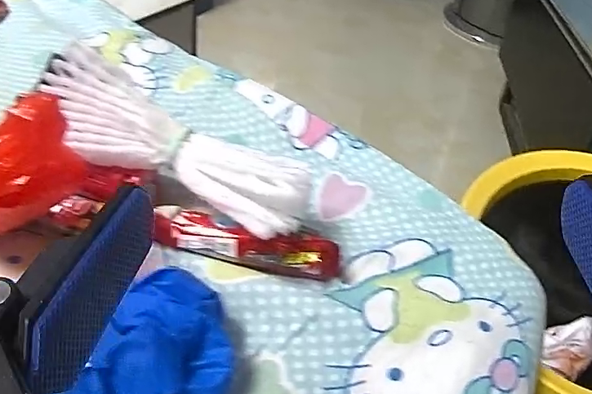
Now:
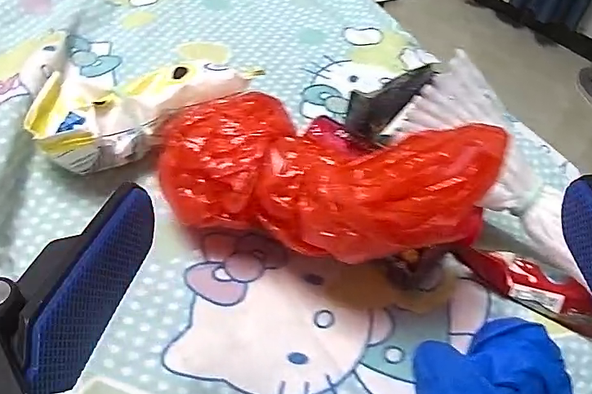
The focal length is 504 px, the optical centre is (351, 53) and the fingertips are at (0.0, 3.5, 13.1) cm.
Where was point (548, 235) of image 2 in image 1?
[200, 183]
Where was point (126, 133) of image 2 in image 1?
out of view
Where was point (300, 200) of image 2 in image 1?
out of view
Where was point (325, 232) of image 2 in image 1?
out of view
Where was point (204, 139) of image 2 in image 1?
out of view
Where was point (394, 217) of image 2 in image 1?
out of view
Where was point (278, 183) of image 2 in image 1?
out of view
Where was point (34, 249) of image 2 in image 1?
out of view
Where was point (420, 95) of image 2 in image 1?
[43, 80]
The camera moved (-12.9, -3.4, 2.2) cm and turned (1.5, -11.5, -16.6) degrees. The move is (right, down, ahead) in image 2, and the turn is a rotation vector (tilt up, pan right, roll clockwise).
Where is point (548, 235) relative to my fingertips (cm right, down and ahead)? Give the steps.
Match in image 1: (200, 183)
Lens distortion: too large to triangulate
Depth by eye ≈ 19.9 cm
Right of the camera ≈ 8.6 cm
Down from the camera ≈ 8.0 cm
From the fingertips = (right, down, depth) − fingertips = (8.6, 8.0, 19.9) − (0.0, 3.5, 13.1) = (8.6, 4.5, 6.8) cm
Is that point where the fingertips would close? no
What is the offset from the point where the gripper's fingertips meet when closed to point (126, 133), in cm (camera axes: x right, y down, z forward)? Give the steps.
Match in image 1: out of view, so can't triangulate
Depth by eye ≈ 19.4 cm
Right of the camera ≈ -9.4 cm
Down from the camera ≈ 3.4 cm
From the fingertips = (right, down, depth) − fingertips = (-9.4, 3.4, 19.4) − (0.0, 3.5, 13.1) = (-9.4, -0.1, 6.3) cm
Is that point where the fingertips would close? no
